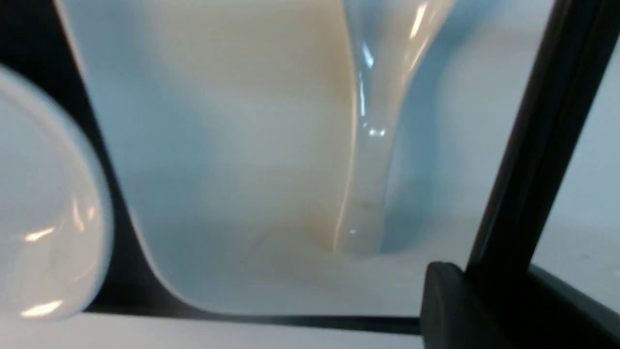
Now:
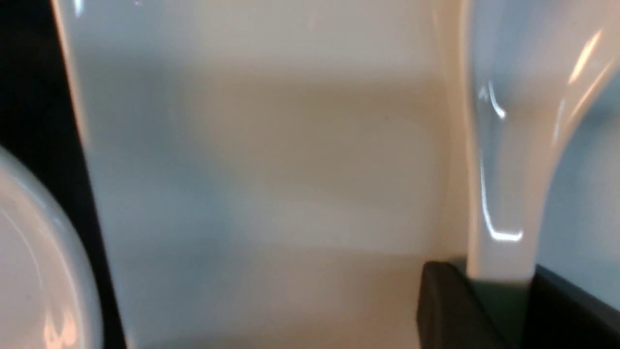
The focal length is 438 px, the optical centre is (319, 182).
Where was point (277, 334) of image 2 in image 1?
[243, 200]
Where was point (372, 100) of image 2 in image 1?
[291, 28]
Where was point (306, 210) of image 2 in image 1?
[254, 110]
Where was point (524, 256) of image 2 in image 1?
[400, 137]
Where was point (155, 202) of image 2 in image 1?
[149, 107]
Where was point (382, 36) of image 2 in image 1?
out of view
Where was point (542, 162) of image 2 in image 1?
[410, 70]
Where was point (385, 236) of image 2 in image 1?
[310, 127]
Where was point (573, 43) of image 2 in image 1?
out of view
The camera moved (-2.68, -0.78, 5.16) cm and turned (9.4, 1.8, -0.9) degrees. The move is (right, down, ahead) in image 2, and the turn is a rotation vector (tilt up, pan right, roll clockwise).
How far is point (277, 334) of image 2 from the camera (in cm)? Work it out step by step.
Same point in image 1: (243, 200)
Lens distortion: small
Corrected for the turn = (243, 200) rotated by (-9.4, -1.8, 0.9) degrees = (226, 272)
Parallax in y = 272 − 334 = -62 px
Pixels from centre = 272 − 182 = 90 px
Depth = (focal length × move down − pixels from centre × move ahead) / parallax = (438 × (-0.78) − 90 × 5.16) / (-62) = (-341.64 − 464.4) / (-62) = -806.04 / (-62) = 13.0 cm
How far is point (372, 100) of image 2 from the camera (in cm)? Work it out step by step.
Same point in image 1: (291, 28)
Lens distortion: small
Corrected for the turn = (291, 28) rotated by (-9.4, -1.8, 0.9) degrees = (280, 104)
Parallax in x = 280 − 372 = -92 px
Pixels from centre = 280 − 319 = -39 px
Depth = (focal length × move right − pixels from centre × move ahead) / parallax = (438 × (-2.68) − (-39) × 5.16) / (-92) = (-1173.84 − (-201.24)) / (-92) = -972.6 / (-92) = 10.6 cm
